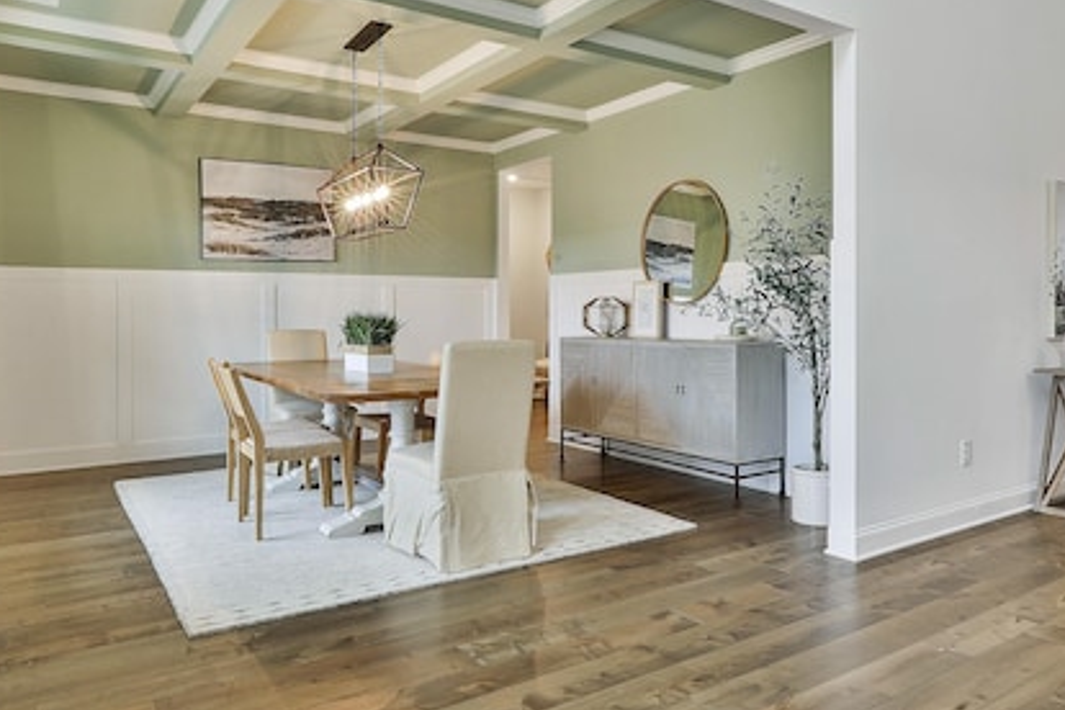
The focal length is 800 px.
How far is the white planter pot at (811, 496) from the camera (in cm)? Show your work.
Edges: (809, 465), (808, 527)
Real size ≈ 31.5 cm
Size in pixels = √((809 - 808)² + (527 - 465)²) = 62 px
Depth = focal length × real size / size in pixels = 800 × 31.5 / 62 = 406.5 cm
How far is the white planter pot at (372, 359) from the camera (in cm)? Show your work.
Edges: (343, 358), (395, 360)
Real size ≈ 28.6 cm
Size in pixels = √((395 - 343)² + (360 - 358)²) = 52 px
Depth = focal length × real size / size in pixels = 800 × 28.6 / 52 = 440.0 cm
